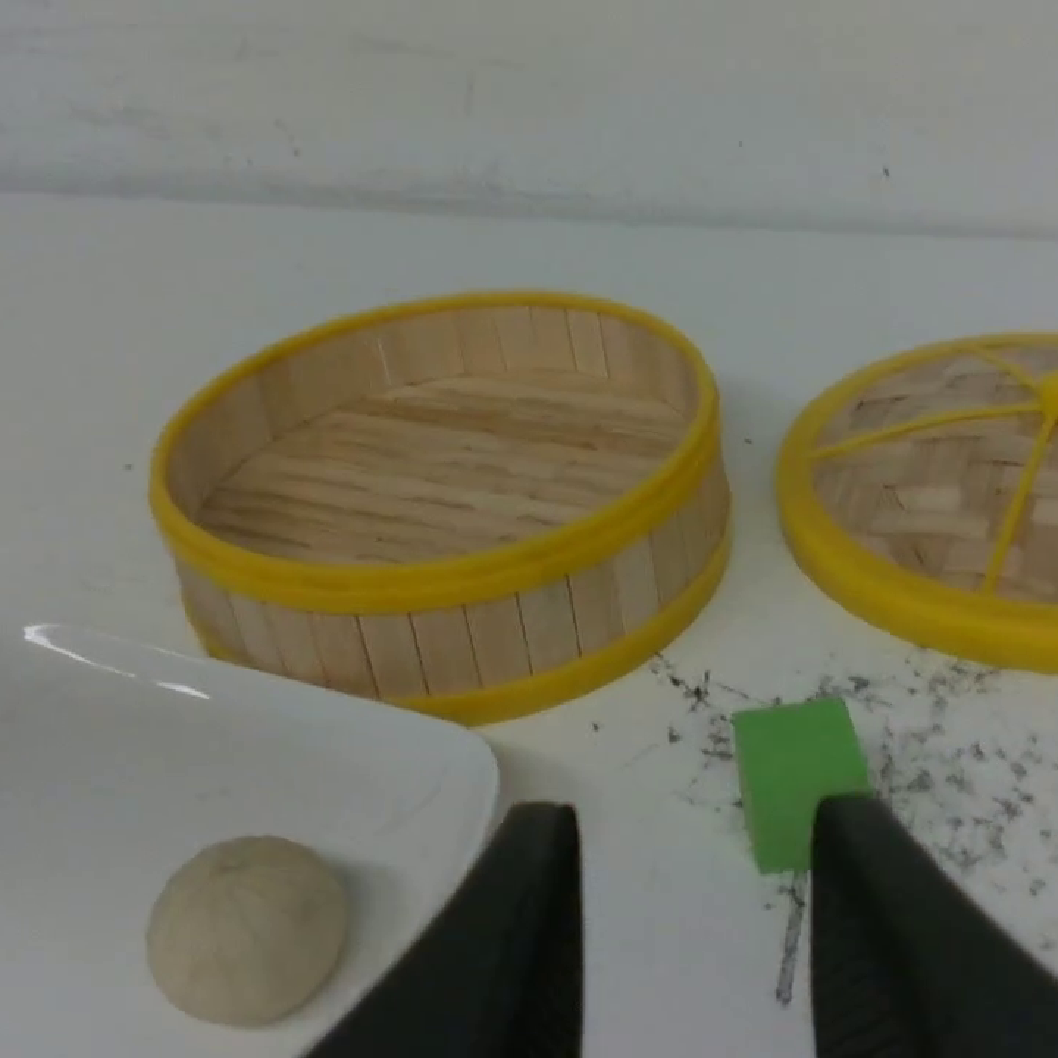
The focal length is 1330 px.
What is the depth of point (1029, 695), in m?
0.446
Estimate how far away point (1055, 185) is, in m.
0.733
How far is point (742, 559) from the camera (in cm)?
53.0
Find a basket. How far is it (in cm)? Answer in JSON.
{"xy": [441, 497], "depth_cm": 54.0}
